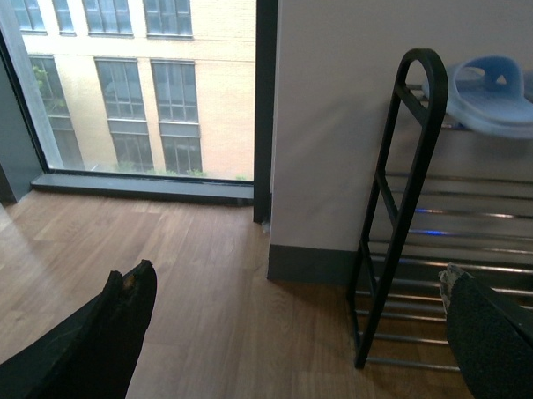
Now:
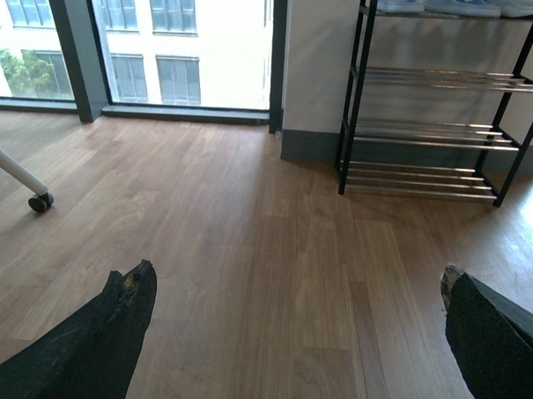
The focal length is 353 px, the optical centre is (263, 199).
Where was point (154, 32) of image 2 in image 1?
[148, 35]
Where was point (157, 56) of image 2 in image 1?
[151, 59]
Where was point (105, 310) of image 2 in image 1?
on the gripper
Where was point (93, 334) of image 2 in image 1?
on the gripper
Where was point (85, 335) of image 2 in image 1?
on the gripper
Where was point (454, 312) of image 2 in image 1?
on the gripper
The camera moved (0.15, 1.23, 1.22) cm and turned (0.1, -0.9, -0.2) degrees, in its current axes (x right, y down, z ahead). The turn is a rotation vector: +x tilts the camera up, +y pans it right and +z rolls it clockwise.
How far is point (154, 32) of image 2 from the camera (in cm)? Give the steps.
Match in image 1: (148, 35)
Lens distortion: small
Corrected for the turn = (148, 35) rotated by (-0.1, 0.9, 0.2) degrees = (155, 36)
Disparity in y = 36 − 32 = 4 px, too small to triangulate
Depth ≈ 162.8 cm
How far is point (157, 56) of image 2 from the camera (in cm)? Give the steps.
Match in image 1: (151, 59)
Lens distortion: small
Corrected for the turn = (151, 59) rotated by (-0.1, 0.9, 0.2) degrees = (158, 60)
Disparity in y = 60 − 56 = 4 px, too small to triangulate
Depth ≈ 168.4 cm
